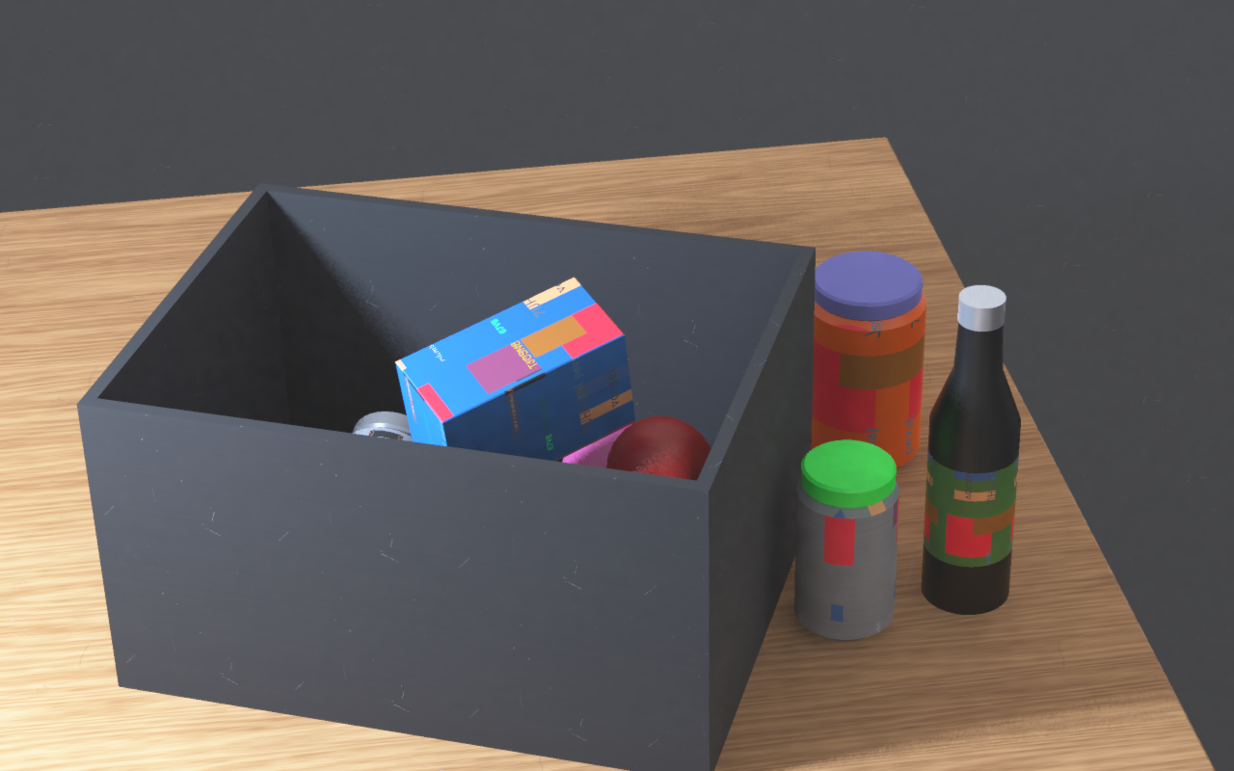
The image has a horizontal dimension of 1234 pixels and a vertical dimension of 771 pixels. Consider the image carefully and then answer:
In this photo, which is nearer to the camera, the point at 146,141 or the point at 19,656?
the point at 19,656

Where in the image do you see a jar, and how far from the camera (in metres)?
(845, 541), 1.757 metres

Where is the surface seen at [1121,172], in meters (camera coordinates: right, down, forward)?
(0.745, -0.314, 3.997)

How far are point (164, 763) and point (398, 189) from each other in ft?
2.562

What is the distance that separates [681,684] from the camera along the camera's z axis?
1.652 m

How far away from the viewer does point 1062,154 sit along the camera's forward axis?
159.47 inches

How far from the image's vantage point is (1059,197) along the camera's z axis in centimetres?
393.7

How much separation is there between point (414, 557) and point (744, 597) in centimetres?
21.8

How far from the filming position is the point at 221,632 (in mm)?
1732

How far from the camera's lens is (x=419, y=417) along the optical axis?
168.1 cm

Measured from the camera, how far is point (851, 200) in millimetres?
2336

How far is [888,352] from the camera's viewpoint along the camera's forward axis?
1.916 metres

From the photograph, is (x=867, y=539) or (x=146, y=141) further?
(x=146, y=141)

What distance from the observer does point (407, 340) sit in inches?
76.19

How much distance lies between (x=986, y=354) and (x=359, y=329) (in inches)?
18.45

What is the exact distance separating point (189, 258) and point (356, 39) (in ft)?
7.301

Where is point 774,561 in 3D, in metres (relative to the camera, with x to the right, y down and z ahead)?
(0.106, 0.118, 1.814)

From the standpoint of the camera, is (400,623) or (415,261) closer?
(400,623)
